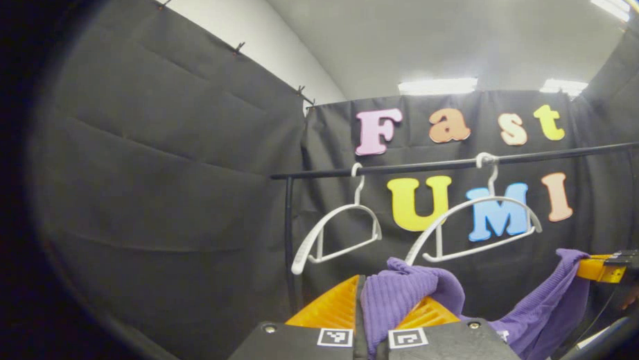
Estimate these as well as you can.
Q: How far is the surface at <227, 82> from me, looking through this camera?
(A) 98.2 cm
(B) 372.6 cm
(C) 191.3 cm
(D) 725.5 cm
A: (A) 98.2 cm
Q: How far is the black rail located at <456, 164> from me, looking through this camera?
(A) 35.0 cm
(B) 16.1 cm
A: (A) 35.0 cm
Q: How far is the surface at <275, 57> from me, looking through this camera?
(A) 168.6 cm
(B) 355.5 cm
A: (A) 168.6 cm
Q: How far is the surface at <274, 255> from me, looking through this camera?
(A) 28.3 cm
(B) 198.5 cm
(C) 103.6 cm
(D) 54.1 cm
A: (C) 103.6 cm
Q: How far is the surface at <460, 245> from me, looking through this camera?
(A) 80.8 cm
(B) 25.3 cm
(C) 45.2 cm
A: (A) 80.8 cm
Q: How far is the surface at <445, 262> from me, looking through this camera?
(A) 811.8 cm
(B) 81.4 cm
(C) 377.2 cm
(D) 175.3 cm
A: (B) 81.4 cm
